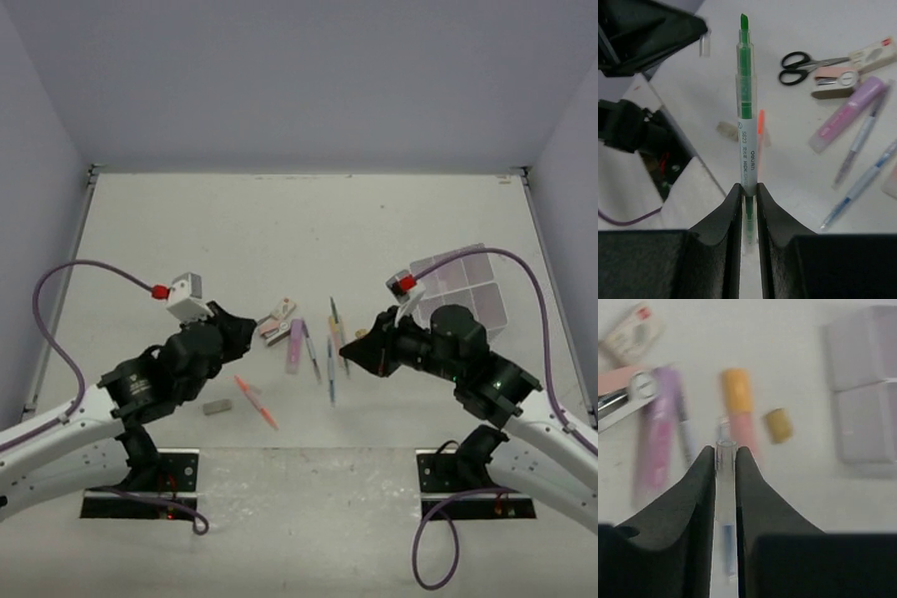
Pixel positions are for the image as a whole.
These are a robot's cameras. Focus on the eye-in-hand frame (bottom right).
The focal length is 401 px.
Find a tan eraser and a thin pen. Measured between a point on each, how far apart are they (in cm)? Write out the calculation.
Tan eraser: pixel (778, 426), depth ≈ 42.1 cm
Thin pen: pixel (724, 433), depth ≈ 38.7 cm
Offset across the image ≈ 5.6 cm
Depth offset = 42.1 - 38.7 = 3.4 cm
Straight-line distance = √(offset across the image² + depth offset²) = √(5.6² + 3.4²) = 6.6 cm
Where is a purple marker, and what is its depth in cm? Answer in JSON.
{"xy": [659, 432], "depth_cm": 32.4}
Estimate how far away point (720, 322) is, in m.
0.408
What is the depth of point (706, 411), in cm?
37.7
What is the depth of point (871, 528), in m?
0.514
